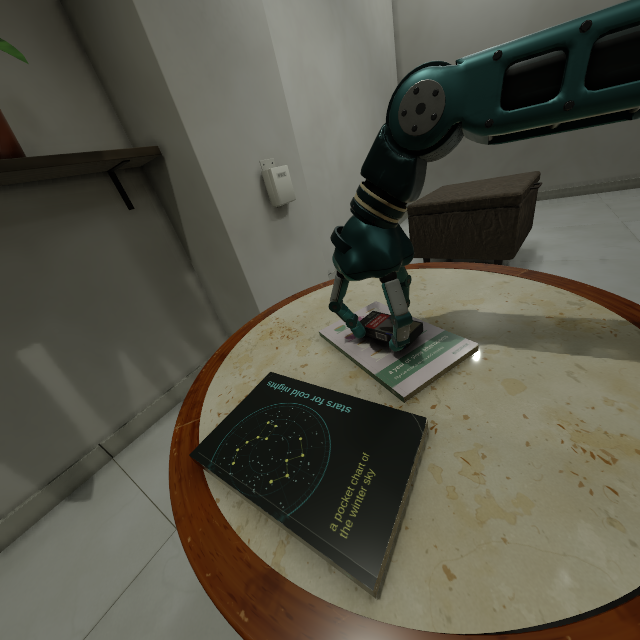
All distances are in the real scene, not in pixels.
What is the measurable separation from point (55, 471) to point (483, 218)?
1957 millimetres

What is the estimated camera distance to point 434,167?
8.791 feet

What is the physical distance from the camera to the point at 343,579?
7.22 inches

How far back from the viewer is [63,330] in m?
0.818

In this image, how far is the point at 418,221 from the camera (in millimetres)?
1469

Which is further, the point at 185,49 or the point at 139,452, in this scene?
the point at 139,452

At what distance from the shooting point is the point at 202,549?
220mm

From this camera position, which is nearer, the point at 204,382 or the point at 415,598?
the point at 415,598

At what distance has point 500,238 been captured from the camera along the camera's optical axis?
125.6 centimetres

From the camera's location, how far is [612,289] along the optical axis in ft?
3.564

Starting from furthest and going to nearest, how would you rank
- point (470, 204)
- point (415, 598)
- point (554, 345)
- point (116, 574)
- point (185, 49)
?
point (470, 204) > point (185, 49) > point (116, 574) > point (554, 345) > point (415, 598)

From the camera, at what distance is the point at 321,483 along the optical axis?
0.749 ft

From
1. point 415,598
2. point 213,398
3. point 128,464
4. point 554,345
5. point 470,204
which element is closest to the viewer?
point 415,598

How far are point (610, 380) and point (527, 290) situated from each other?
0.205 metres

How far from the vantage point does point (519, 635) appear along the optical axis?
5.76 inches

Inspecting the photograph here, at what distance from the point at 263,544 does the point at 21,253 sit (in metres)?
1.019

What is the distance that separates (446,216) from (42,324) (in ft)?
5.567

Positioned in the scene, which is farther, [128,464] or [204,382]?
[128,464]

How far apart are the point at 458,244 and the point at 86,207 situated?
1593mm

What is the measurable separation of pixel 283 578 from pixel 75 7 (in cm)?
136.1

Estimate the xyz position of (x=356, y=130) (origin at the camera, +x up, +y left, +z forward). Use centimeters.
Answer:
(142.2, -27.4, 195.2)

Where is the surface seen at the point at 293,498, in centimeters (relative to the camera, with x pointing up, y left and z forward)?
(-15.3, 2.3, 22.3)

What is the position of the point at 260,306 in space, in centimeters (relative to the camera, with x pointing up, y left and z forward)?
(5.4, 24.0, 104.9)
